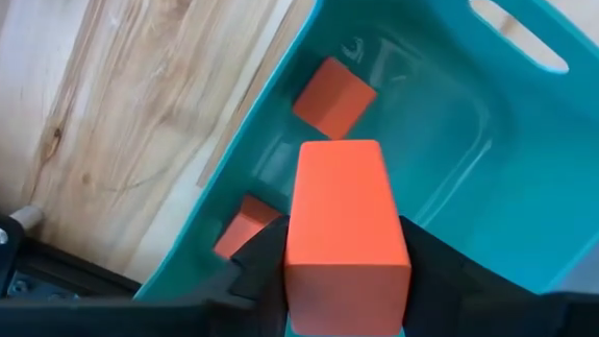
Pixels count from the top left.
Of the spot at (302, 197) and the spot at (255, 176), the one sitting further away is the spot at (255, 176).
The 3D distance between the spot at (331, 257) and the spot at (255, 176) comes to 12.8 cm.
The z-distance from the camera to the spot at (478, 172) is 19.5 cm.
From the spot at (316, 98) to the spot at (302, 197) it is 8.8 cm.
